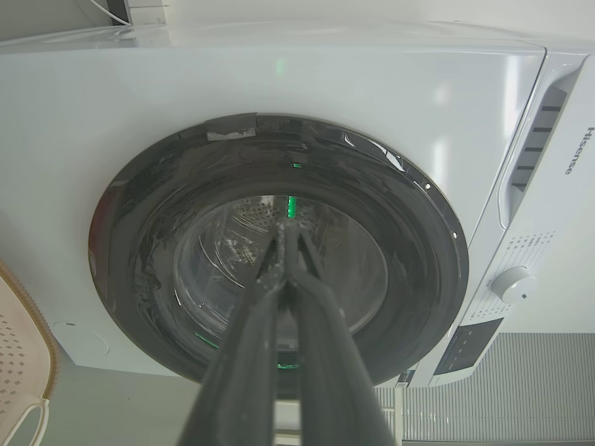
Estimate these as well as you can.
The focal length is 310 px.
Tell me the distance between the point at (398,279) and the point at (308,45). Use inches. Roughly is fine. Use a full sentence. In the real scene, the point at (398,279) and the point at (308,45) are separated by 11 inches, point to point.
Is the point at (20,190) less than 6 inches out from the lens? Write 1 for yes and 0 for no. 0
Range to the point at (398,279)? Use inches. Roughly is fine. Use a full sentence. As far as I can tell, the point at (398,279) is 15 inches from the camera.
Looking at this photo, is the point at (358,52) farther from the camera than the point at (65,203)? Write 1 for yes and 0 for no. 0
